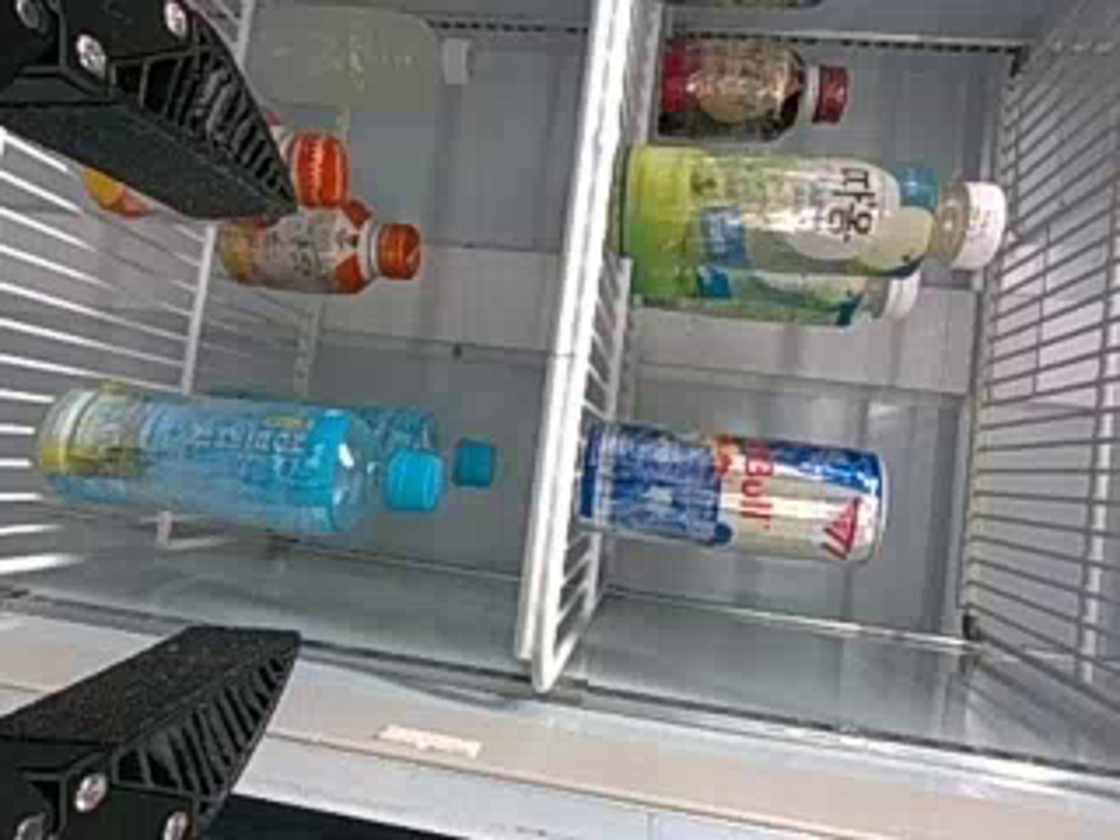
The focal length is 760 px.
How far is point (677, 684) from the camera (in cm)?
35.9
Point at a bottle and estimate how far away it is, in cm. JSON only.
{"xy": [285, 467], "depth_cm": 36.7}
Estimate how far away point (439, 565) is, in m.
0.618
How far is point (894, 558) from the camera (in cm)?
61.2
